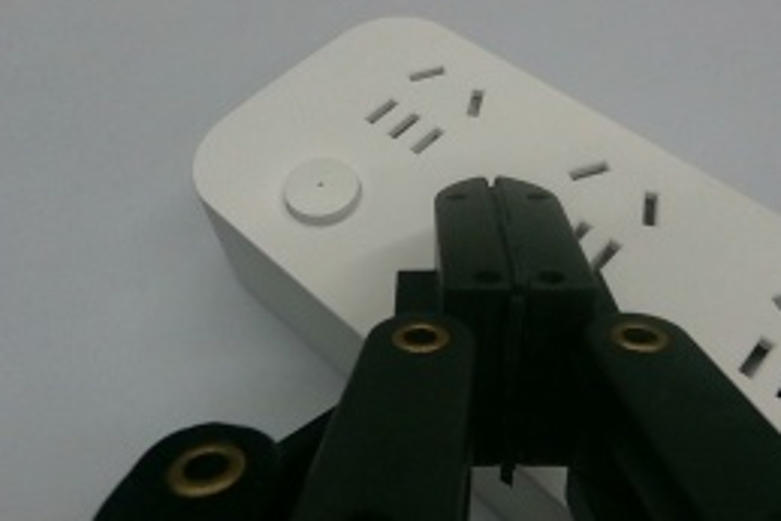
> How wide do my fingers need to spread to hold the round button? Roughly is fine.
14 millimeters
> Quick one: depth of the round button? Roughly is fine.
122 millimeters
